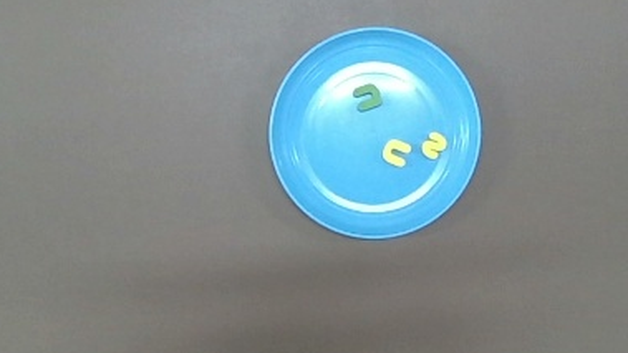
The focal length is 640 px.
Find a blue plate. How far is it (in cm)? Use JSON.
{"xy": [373, 123], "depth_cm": 61.5}
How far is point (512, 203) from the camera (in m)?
0.628
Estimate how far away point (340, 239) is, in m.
0.632
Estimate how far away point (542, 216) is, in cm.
62.9
